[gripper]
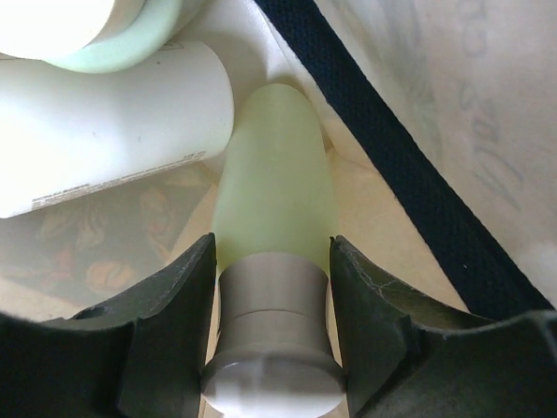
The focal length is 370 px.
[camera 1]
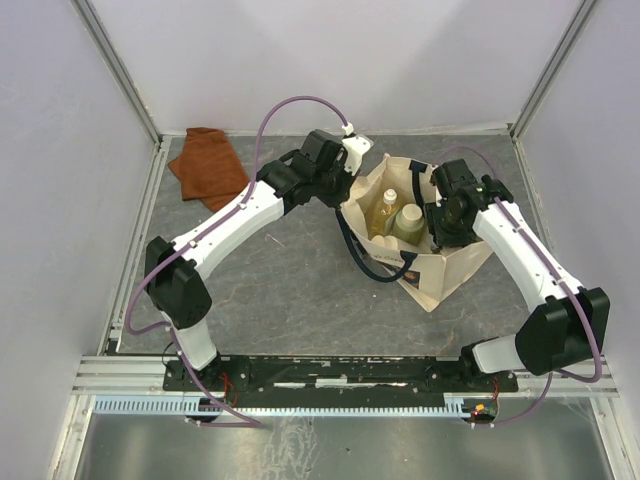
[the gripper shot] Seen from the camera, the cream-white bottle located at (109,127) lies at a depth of 16 cm.
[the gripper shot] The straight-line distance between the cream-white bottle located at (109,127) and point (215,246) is 7 cm.
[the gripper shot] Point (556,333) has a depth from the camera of 3 cm.
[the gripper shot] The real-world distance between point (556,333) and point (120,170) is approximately 18 cm.
